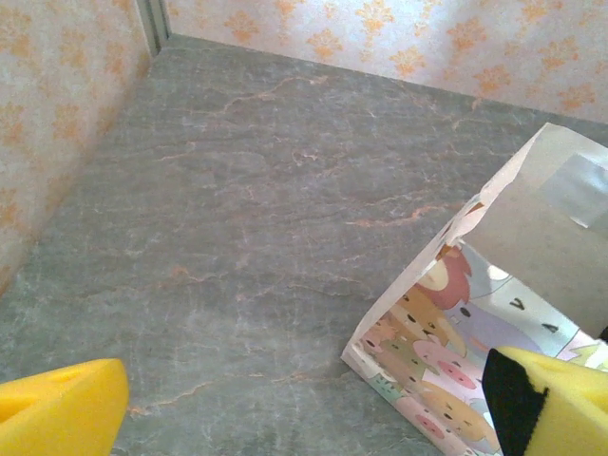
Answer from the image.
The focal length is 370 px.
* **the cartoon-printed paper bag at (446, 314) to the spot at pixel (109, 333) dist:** 34.5 centimetres
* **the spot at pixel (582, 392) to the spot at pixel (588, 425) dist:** 0.8 centimetres
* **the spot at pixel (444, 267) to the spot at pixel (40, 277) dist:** 43.2 centimetres
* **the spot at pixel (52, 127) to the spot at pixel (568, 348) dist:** 56.1 centimetres
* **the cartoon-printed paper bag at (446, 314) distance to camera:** 20.7 centimetres
